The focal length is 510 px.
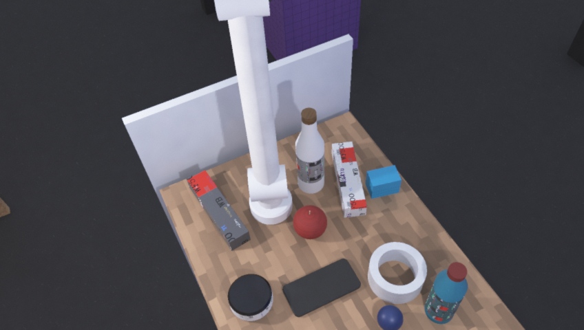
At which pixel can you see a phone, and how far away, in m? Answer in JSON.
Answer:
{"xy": [321, 287], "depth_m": 1.004}

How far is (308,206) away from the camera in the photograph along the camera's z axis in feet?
3.47

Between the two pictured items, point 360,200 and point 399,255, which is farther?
point 360,200

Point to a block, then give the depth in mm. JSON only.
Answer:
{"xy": [383, 181], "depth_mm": 1099}

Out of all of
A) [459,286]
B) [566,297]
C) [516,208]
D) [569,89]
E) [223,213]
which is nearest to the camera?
[459,286]

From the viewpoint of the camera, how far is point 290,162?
3.957ft

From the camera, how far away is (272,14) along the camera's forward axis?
2535mm

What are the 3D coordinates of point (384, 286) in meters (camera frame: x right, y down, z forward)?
(0.173, 0.227, 0.957)

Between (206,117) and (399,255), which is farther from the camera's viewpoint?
(206,117)

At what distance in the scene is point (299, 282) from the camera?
3.321ft

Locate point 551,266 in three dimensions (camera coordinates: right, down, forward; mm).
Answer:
(1003, 393, 1981)

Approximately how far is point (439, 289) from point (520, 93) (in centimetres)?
197.7

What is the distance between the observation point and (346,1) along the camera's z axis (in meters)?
2.52

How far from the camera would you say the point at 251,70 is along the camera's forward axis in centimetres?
82.3

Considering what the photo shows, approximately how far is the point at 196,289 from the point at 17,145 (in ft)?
4.04

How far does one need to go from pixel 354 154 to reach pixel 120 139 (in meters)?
1.65

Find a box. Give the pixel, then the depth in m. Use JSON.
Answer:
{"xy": [218, 210], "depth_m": 1.091}

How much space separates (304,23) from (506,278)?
57.52 inches

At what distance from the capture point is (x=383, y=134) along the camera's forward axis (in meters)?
2.42

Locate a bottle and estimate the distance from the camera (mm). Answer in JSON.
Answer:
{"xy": [310, 154], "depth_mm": 1039}

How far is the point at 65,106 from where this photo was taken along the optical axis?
2643mm
